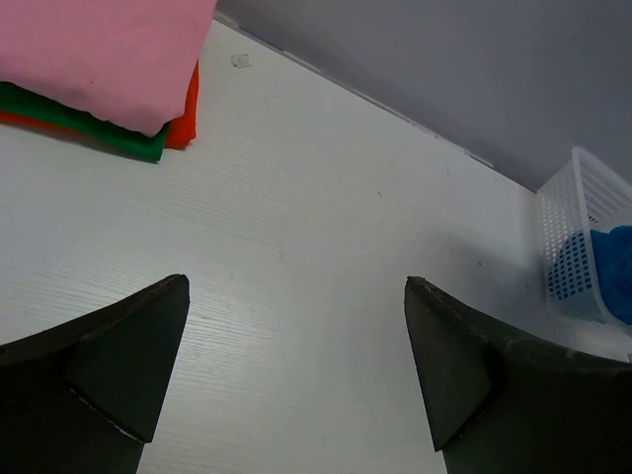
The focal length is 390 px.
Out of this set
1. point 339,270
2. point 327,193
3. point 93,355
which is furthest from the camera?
point 327,193

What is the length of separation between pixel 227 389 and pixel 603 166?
779mm

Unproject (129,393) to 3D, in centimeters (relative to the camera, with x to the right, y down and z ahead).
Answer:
(-4.8, 4.1, 10.3)

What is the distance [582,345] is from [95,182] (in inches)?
30.57

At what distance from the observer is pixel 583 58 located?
558 millimetres

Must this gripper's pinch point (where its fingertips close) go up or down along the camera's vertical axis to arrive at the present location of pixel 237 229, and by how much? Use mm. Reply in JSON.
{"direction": "up", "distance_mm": 29}

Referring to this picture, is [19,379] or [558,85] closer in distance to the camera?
[19,379]

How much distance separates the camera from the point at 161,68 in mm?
381

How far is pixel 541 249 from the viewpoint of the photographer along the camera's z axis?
2.279 ft

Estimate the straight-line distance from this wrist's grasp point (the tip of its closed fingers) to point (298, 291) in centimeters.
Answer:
29.1

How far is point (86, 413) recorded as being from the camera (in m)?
0.083

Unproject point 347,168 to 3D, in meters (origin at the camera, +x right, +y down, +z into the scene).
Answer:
(0.054, -0.102, 0.547)

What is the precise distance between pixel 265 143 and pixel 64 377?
17.48 inches

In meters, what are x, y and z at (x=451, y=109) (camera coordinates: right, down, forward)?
(0.248, -0.228, 0.667)

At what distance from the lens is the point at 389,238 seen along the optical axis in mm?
535

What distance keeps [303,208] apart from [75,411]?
1.357 ft

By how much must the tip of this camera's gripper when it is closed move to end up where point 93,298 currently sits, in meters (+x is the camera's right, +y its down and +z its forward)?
(-0.184, 0.034, 0.189)

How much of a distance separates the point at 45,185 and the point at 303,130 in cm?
31.3

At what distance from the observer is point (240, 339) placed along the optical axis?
1.269 feet

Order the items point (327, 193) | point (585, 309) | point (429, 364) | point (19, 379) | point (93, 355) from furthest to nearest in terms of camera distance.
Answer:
point (585, 309) → point (327, 193) → point (429, 364) → point (93, 355) → point (19, 379)

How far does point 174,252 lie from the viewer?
38.8 centimetres

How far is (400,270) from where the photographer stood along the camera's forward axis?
0.523 m

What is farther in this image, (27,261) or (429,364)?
(27,261)

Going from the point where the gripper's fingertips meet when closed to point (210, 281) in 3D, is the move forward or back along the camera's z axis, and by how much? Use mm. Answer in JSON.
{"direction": "forward", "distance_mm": 245}

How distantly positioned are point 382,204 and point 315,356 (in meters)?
0.243

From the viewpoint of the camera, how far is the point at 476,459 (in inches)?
3.37

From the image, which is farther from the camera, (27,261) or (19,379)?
(27,261)
